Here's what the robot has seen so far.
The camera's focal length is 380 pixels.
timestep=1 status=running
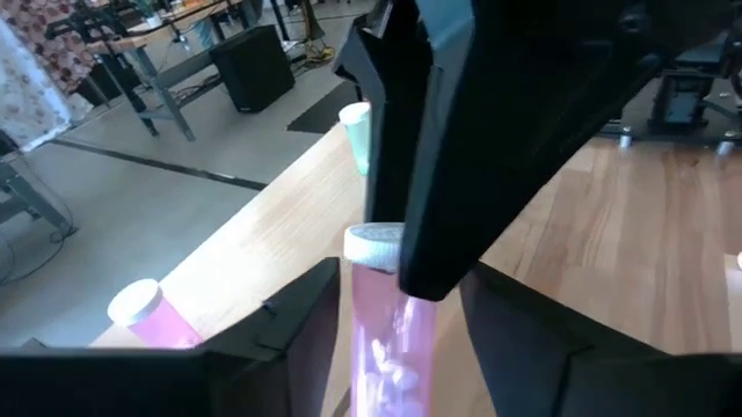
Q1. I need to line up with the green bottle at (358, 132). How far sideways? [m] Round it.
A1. left 0.02 m

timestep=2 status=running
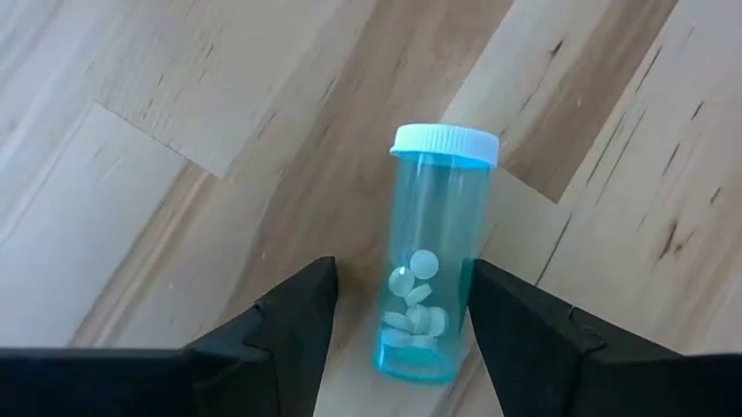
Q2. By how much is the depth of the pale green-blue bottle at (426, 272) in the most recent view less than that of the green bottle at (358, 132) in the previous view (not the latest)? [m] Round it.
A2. 0.22 m

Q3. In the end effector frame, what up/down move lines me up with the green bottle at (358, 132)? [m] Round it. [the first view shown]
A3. up 0.01 m

